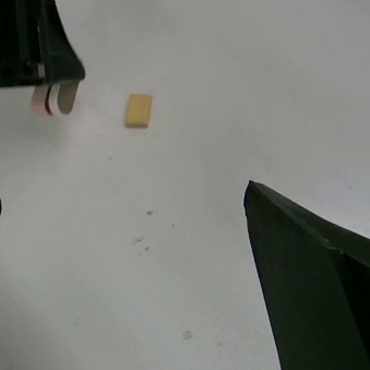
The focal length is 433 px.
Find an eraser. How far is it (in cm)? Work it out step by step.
Pixel: (137, 110)
Opposite edges: (137, 128), (139, 93)
Size in the image = √((139 − 137)² + (128 − 93)²) = 35 px
True size ≈ 3.6 cm
Distance = focal length × true size ÷ size in the image = 433 × 3.6 ÷ 35 = 44.5 cm
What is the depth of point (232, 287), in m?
0.358
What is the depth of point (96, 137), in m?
0.442
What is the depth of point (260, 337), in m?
0.339
